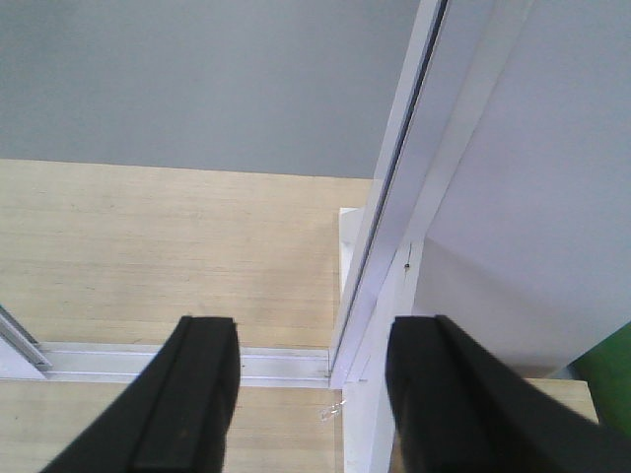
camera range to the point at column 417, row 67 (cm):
40.8
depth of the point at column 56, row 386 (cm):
100.2
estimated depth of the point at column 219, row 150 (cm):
151.7
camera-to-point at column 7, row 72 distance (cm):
154.4
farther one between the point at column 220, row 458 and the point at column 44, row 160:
point at column 44, row 160
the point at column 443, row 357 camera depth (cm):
10.2
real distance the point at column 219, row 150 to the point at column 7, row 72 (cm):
71.2
